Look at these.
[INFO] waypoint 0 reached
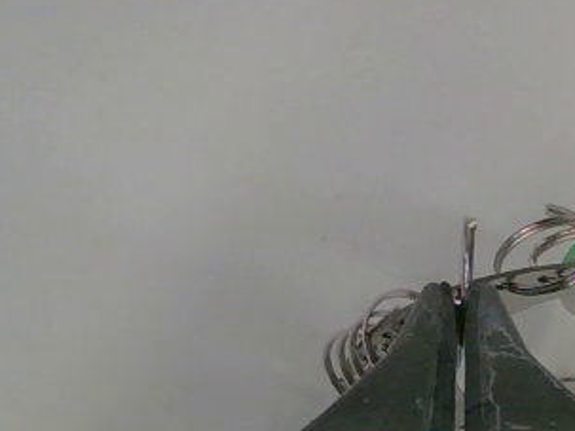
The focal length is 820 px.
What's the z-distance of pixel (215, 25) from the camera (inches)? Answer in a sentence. From the viewpoint of this photo, pixel (215, 25) is 14.9 inches away.
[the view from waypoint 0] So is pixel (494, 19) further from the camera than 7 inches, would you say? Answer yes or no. yes
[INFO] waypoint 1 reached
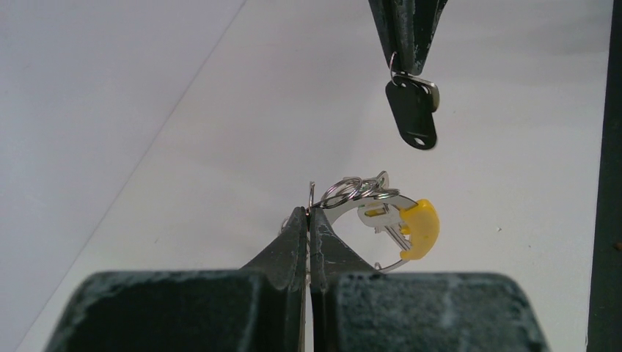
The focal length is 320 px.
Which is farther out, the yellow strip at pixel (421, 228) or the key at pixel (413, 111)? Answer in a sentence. As for the yellow strip at pixel (421, 228) and the key at pixel (413, 111), the farther away is the yellow strip.
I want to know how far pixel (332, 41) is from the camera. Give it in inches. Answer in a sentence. Relative to the camera, pixel (332, 41) sits at a depth of 21.9 inches.
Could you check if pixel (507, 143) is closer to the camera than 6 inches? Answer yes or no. no
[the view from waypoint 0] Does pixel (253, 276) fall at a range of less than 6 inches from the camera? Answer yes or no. no
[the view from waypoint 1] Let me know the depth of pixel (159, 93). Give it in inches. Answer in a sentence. Seen from the camera, pixel (159, 93) lies at a depth of 25.4 inches.
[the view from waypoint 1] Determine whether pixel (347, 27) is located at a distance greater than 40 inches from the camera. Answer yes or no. no
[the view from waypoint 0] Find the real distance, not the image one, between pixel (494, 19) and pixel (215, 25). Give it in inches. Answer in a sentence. The real-world distance between pixel (494, 19) and pixel (215, 25) is approximately 5.1 inches.
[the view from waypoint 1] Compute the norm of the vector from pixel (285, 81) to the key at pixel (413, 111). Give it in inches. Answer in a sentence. Between pixel (285, 81) and the key at pixel (413, 111), the distance is 17.5 inches.
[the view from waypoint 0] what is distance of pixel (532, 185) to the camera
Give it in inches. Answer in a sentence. The distance from the camera to pixel (532, 185) comes out to 11.1 inches.
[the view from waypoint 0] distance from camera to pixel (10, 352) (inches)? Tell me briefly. The depth of pixel (10, 352) is 14.5 inches.
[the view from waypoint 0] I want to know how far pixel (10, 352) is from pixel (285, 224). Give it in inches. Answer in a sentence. Pixel (285, 224) lies at a distance from pixel (10, 352) of about 5.1 inches.
